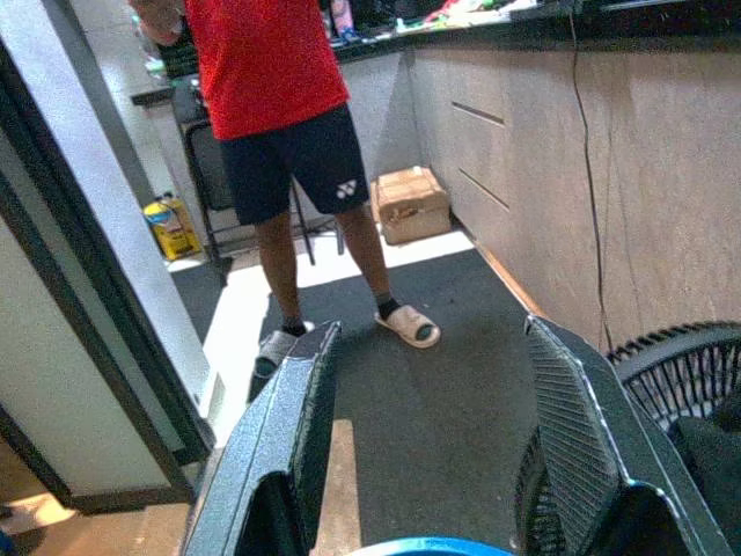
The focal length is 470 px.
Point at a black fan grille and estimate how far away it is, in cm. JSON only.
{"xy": [677, 371], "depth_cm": 36.5}
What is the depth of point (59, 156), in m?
0.84
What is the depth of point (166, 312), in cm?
110.0
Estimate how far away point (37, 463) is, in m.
0.99
